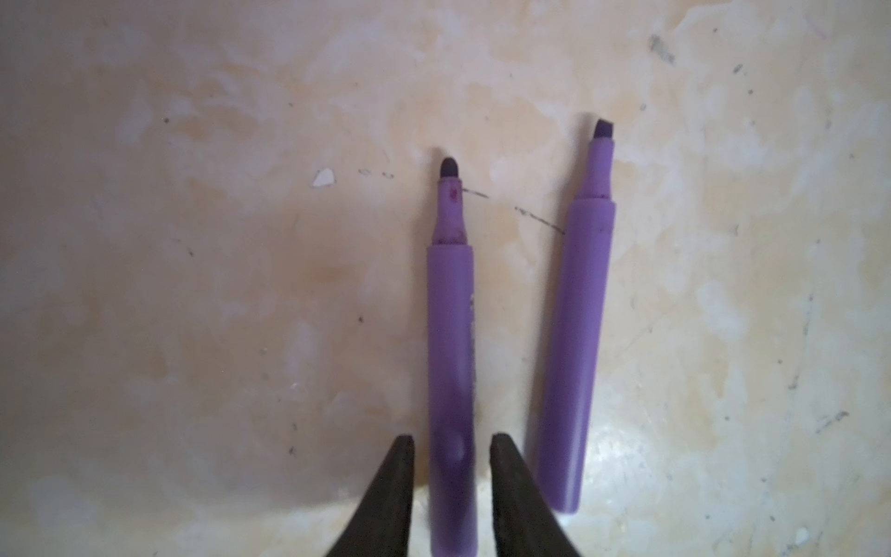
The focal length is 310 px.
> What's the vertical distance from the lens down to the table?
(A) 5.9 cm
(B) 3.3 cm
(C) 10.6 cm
(C)
